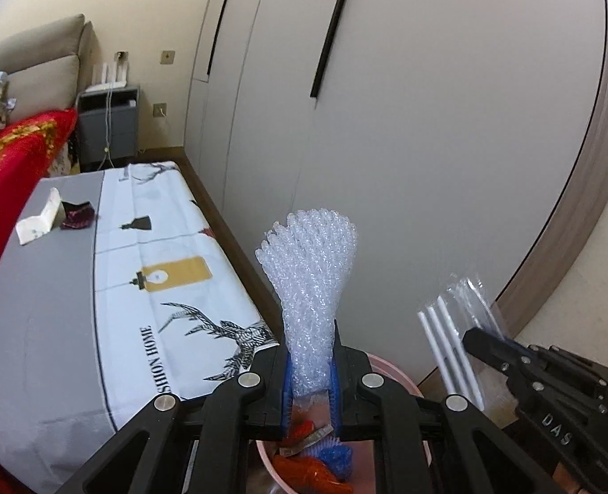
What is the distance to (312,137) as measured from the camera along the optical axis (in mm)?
516

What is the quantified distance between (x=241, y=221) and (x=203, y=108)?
2.268ft

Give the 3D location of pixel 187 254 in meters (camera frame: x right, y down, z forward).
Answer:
(-0.195, 0.011, 0.432)

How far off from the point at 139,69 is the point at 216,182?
990 mm

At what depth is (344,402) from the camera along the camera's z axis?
70 mm

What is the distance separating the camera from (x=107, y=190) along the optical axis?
0.540 metres

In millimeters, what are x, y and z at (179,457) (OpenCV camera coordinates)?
(-33, 54, 50)

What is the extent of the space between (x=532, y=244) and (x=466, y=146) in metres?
0.141

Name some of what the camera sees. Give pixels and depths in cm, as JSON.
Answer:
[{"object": "bubble wrap", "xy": [310, 276], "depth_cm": 12.9}]

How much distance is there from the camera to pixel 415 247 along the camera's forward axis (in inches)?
14.46

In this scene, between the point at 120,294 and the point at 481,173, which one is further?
the point at 120,294

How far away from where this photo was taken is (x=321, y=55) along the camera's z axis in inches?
16.70

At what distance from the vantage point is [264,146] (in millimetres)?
681

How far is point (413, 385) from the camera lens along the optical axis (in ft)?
1.161

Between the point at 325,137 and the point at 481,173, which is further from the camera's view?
the point at 325,137

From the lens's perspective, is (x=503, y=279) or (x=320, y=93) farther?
(x=320, y=93)

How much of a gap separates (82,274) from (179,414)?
0.415 m

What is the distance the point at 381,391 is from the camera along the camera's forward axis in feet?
0.228
